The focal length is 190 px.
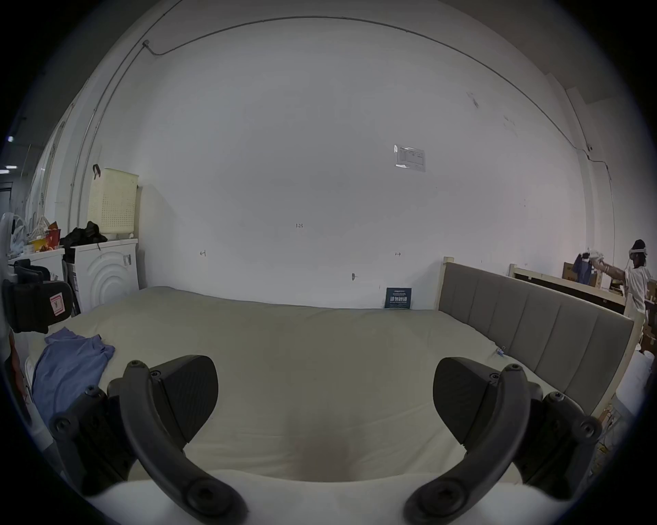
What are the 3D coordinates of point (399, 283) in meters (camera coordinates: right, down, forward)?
(0.449, 0.130, 1.175)

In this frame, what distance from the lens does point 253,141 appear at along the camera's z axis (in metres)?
1.021

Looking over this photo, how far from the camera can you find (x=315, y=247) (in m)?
1.126

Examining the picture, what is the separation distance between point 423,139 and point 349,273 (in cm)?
104.7

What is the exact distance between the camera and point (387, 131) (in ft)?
3.420

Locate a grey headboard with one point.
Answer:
(532, 320)

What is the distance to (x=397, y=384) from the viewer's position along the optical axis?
0.471m

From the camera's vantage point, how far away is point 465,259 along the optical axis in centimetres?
117.5

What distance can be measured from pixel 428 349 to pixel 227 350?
0.745 metres

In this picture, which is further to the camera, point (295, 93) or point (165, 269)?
point (165, 269)

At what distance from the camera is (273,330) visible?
0.769 metres

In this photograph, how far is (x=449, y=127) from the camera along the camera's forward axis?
1.037 meters

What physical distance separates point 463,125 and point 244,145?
1633mm

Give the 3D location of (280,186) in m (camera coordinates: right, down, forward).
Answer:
(-0.286, -0.453, 1.071)

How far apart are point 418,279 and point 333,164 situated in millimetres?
901

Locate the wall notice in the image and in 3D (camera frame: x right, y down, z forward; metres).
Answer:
(410, 158), at (0.531, -0.681, 1.072)

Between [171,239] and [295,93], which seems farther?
[171,239]

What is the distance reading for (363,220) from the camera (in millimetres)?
1117

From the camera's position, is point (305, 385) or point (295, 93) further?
point (295, 93)
